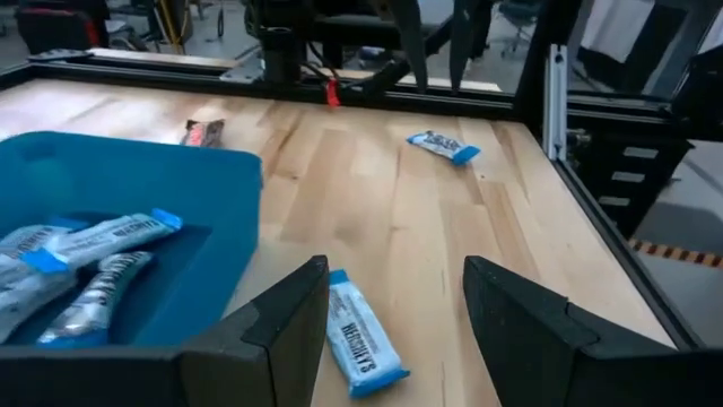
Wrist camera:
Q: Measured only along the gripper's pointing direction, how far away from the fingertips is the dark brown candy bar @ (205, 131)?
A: Approx. 11.8 in.
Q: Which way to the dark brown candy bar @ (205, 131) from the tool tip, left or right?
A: Left.
